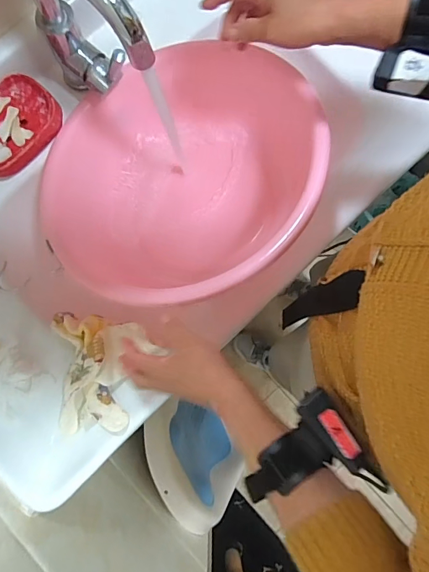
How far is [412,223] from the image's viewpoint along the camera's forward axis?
0.257 meters

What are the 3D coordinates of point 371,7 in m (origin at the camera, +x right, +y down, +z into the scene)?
(0.137, -0.246, 0.337)

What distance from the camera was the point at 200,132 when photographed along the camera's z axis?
589 millimetres

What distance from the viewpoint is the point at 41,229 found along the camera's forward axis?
0.558m

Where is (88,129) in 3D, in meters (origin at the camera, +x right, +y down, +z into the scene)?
(-0.175, -0.223, 0.552)

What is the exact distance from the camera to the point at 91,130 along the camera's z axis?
21.85 inches

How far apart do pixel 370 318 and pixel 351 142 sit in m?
0.370

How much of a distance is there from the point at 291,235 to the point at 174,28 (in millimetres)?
389

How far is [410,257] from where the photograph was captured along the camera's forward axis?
24.3 centimetres

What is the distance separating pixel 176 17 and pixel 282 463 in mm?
589

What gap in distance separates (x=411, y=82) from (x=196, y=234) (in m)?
0.323

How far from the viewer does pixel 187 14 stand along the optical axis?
0.565m

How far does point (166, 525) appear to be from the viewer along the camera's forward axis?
0.730 metres

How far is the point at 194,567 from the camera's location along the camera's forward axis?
0.712 metres

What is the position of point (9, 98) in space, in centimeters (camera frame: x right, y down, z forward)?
(-26.4, -24.7, 51.0)

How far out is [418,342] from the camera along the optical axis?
21.7 cm
